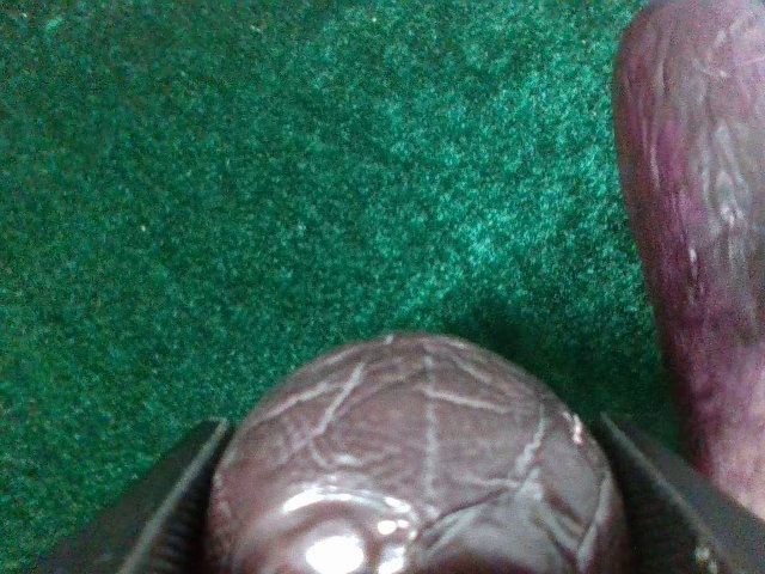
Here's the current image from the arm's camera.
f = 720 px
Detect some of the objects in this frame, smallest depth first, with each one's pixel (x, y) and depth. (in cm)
purple eggplant: [409, 453]; 8.1 cm
purple eggplant: [689, 78]; 16.5 cm

